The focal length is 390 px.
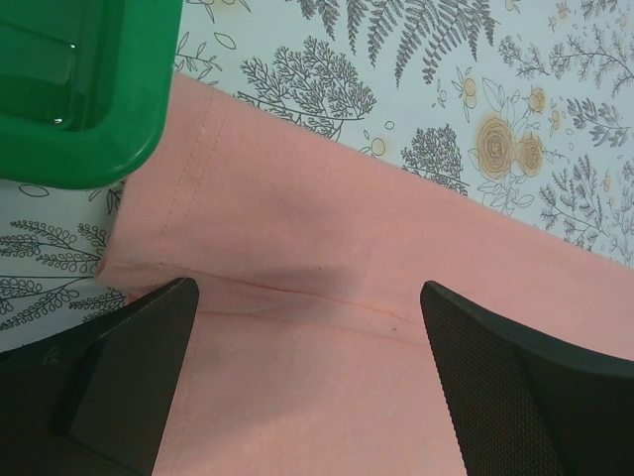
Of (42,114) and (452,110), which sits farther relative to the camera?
(452,110)

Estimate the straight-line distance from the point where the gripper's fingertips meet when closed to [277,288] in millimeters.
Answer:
29

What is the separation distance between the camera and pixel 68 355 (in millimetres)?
75

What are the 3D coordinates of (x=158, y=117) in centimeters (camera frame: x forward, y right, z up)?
(8.7, -3.4, 2.8)

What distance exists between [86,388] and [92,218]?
7.5 centimetres

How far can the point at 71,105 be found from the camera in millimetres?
128

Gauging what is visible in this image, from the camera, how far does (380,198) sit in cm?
19.9

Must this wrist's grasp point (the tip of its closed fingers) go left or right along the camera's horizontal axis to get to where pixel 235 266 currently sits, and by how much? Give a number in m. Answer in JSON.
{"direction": "left", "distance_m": 0.029}

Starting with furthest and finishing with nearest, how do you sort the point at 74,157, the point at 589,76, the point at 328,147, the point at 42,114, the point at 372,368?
the point at 589,76, the point at 372,368, the point at 328,147, the point at 42,114, the point at 74,157

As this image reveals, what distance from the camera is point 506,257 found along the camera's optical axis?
260 mm

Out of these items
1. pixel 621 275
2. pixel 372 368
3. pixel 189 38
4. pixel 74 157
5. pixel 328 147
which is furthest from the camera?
pixel 621 275

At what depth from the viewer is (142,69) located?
3.30 inches

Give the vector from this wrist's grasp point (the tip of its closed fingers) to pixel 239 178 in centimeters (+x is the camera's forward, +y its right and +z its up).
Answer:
(0.7, -2.7, 4.4)

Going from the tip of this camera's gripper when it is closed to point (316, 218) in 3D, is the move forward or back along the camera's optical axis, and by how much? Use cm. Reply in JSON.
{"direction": "forward", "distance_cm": 2.8}

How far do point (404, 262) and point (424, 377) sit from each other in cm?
7.5

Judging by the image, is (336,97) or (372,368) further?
(372,368)

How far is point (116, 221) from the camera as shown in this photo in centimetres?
13.6

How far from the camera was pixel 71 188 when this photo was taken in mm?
81

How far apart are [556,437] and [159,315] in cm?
10.2

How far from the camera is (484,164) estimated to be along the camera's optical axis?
243mm

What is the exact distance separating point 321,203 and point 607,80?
0.298 metres

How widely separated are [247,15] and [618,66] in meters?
0.333

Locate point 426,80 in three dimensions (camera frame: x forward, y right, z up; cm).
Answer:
(21.2, 6.4, 8.8)

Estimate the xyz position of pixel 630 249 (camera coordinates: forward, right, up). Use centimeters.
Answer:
(36.6, 30.7, -0.7)

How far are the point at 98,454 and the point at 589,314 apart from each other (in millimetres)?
371

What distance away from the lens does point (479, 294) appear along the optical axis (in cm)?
24.9

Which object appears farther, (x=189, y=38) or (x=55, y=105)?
(x=189, y=38)
